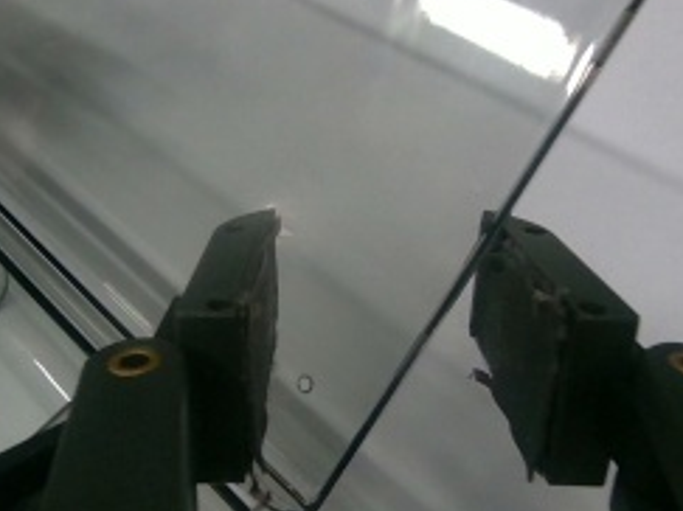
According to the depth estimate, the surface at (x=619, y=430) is 7.4 cm from the camera.
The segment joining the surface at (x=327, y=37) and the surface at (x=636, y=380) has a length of 20.2 cm.
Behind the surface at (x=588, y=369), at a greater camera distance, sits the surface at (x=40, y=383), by 9.2 cm.
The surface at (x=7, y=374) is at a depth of 16.9 cm.
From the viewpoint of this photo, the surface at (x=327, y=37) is 24.1 cm away.
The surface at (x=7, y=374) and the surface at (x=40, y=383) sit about 1.1 cm from each other.
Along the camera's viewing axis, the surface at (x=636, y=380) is 7.2 cm out.
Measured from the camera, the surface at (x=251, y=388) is 7.8 cm away.
